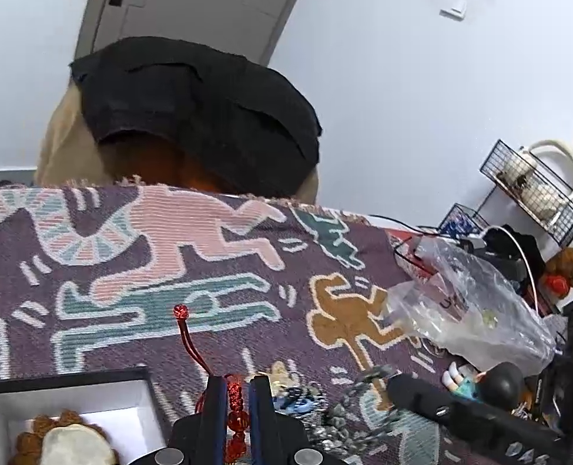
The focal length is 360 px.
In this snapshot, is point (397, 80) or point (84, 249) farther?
point (397, 80)

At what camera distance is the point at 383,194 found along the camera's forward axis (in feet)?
3.794

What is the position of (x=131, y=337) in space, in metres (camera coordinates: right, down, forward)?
(-0.126, 0.084, 0.268)

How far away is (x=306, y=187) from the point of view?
702 mm

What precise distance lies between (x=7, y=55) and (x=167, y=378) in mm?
1501

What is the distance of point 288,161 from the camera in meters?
0.656

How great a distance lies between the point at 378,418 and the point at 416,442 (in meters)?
0.053

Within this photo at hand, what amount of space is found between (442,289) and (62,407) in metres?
0.467

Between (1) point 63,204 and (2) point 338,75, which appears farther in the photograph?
(2) point 338,75

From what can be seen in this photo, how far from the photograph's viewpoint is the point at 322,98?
137.7cm

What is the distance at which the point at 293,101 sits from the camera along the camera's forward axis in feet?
2.236

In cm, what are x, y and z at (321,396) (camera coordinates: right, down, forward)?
(3.3, 14.0, 29.2)

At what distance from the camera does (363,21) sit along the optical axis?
1190mm

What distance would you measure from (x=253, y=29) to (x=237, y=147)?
1.213 metres

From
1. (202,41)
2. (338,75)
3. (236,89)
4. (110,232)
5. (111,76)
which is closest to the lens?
(110,232)

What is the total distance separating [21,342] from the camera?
0.214 metres

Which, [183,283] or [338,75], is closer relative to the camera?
[183,283]

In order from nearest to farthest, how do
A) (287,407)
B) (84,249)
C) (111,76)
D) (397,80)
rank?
(287,407) < (84,249) < (111,76) < (397,80)

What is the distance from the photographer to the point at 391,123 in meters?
1.125

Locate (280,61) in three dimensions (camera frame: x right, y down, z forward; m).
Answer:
(-0.004, -0.817, 1.587)

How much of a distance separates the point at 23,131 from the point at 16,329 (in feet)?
4.850

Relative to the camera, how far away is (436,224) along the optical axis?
3.269 feet

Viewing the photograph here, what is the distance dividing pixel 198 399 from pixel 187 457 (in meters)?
0.201
